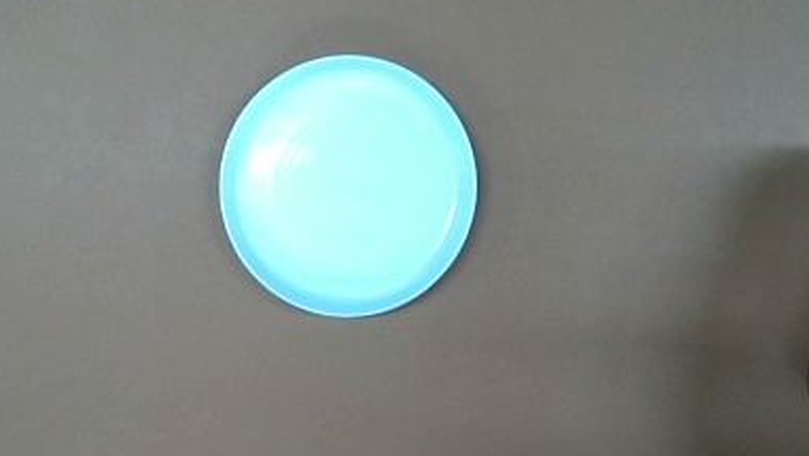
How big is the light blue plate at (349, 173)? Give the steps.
True size ≈ 18.4 cm
Opposite edges: (348, 57), (348, 316)
Apparent size = 316 - 57 = 259 px
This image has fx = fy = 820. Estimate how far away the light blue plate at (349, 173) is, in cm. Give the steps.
Depth = focal length * true size / apparent size = 820 * 18.4 / 259 = 58.3 cm
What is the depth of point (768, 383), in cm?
61.0
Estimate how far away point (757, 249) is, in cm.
59.5
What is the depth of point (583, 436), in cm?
62.3
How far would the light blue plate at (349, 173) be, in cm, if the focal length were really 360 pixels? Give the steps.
Depth = focal length * true size / apparent size = 360 * 18.4 / 259 = 25.6 cm
